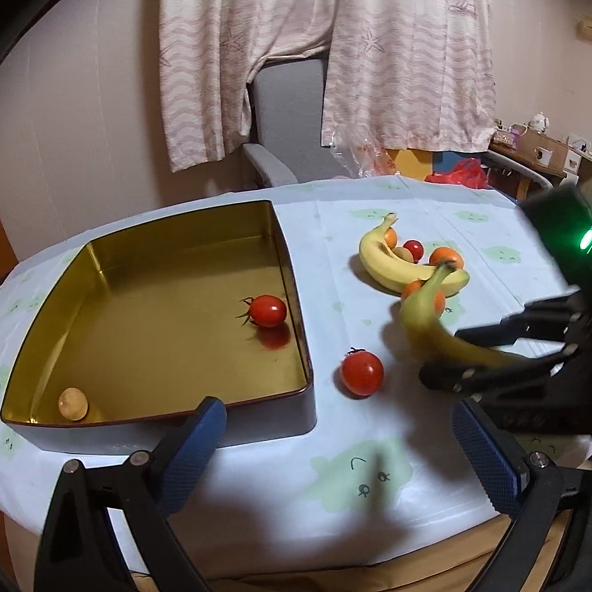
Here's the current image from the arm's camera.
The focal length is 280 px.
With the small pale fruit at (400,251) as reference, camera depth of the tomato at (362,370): closer.
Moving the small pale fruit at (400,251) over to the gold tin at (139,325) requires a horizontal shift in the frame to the left.
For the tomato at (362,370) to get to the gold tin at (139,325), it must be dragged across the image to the left.
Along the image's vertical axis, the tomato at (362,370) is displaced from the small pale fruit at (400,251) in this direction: down.
